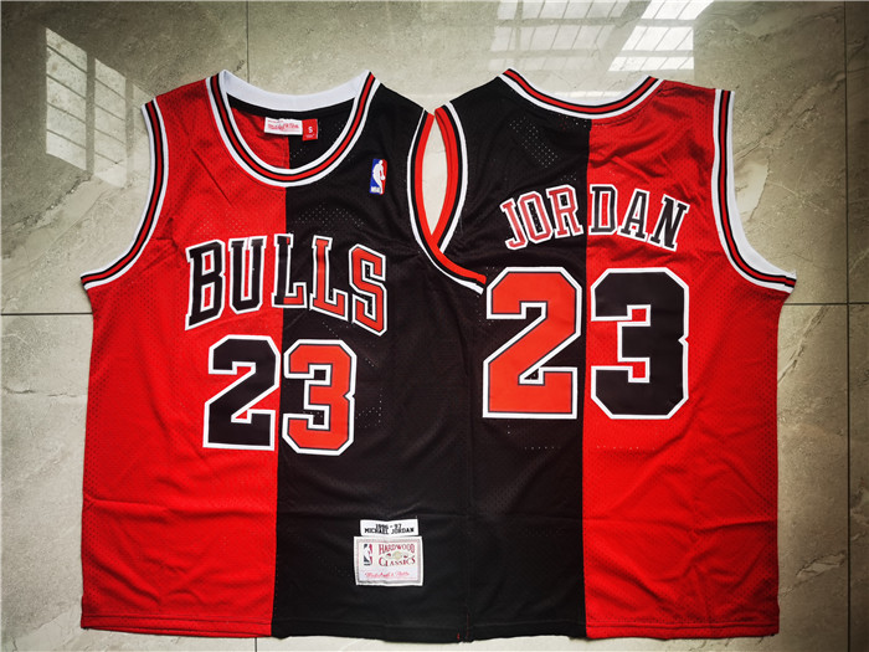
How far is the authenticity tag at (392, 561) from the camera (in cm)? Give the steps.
Endpoints: (353, 561), (423, 561)
Actual size ≈ 9.3 cm
Size in pixels = 423 − 353 = 70 px
Focal length ≈ 680 px
Distance from the camera = focal length × actual size ÷ size in pixels = 680 × 9.3 ÷ 70 = 90.3 cm
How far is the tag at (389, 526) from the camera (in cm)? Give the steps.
Endpoints: (359, 528), (418, 527)
Actual size ≈ 7.9 cm
Size in pixels = √((418 − 359)² + (528 − 527)²) = 59 px
Distance from the camera = focal length × actual size ÷ size in pixels = 680 × 7.9 ÷ 59 = 91.1 cm
